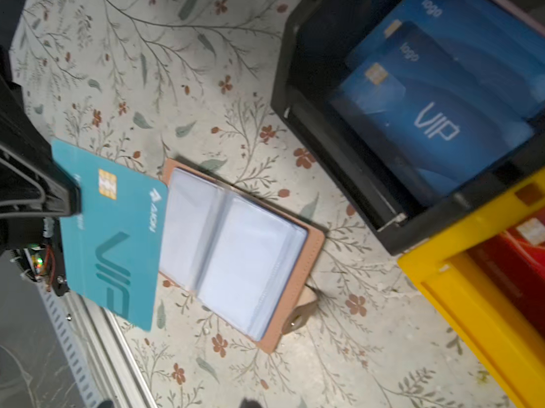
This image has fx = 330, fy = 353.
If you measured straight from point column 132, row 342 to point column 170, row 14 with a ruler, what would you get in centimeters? The Euclidean distance from point column 132, row 342 to point column 170, row 14 measures 32.4 cm.
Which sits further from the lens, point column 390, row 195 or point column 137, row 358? Looking at point column 137, row 358 and point column 390, row 195, the one further back is point column 137, row 358.
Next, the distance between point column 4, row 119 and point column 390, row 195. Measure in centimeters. A string stretched from point column 4, row 119 to point column 390, row 195 would measure 19.2 cm.
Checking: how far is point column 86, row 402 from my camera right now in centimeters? Point column 86, row 402 sits 37.1 cm from the camera.
